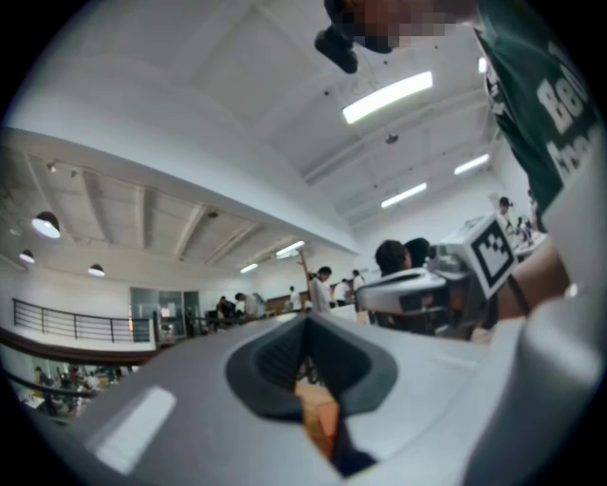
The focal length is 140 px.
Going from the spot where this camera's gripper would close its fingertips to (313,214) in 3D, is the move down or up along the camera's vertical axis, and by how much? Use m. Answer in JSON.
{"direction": "up", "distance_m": 0.568}

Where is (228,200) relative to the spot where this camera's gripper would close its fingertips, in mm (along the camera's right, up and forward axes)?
(-727, 443, 1105)

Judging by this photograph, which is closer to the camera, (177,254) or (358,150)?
(358,150)

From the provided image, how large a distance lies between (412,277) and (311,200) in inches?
111.38

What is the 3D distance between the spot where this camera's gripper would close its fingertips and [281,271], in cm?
609.5

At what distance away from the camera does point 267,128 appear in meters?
1.943

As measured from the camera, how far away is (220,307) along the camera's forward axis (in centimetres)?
437.1

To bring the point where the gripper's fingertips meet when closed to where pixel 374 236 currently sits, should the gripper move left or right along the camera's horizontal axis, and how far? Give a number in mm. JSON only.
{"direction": "right", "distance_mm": 2462}

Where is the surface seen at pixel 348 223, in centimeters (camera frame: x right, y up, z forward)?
(153.5, 66.2, 487.6)

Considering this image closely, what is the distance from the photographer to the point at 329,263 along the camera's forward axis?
552.4 centimetres

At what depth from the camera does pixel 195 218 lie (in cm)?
327.5

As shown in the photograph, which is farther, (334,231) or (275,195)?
(334,231)

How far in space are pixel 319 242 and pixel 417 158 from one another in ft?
11.110

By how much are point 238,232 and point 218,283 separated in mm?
3120

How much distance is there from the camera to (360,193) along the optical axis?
3905 mm

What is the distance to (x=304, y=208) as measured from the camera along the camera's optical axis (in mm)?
2460

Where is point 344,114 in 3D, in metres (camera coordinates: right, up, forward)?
(0.440, 1.418, 1.236)

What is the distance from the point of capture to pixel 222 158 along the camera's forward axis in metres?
1.285

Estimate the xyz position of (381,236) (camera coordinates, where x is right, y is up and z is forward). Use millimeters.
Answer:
(2688, 192, 4643)

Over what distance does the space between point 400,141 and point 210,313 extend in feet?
23.625

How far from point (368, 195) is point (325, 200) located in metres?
1.365

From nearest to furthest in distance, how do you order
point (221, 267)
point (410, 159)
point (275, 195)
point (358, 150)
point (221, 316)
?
point (275, 195) → point (358, 150) → point (410, 159) → point (221, 316) → point (221, 267)

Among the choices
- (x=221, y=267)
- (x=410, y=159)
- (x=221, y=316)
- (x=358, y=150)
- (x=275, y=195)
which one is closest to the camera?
(x=275, y=195)

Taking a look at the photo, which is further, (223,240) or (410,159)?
(223,240)

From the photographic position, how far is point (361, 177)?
3.325 metres

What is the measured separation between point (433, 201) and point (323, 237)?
439.5cm

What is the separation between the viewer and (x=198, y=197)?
3.513ft
